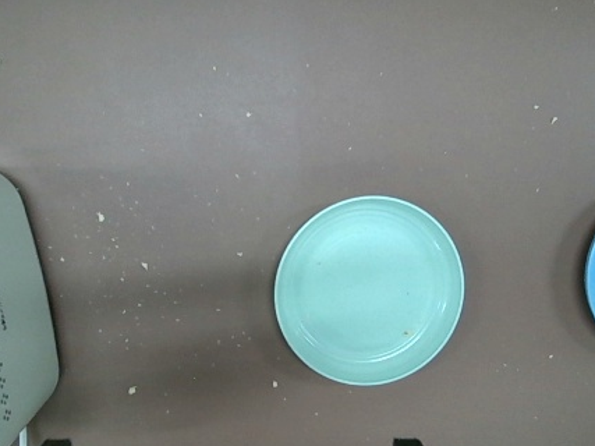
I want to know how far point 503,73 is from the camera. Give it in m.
approximately 0.579 metres
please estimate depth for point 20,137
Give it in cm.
approximately 52.0 centimetres
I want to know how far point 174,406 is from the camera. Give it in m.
approximately 0.563 metres
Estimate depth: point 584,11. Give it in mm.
approximately 584 millimetres
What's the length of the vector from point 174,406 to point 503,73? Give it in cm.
approximately 49.3 centimetres
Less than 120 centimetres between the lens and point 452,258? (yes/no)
yes
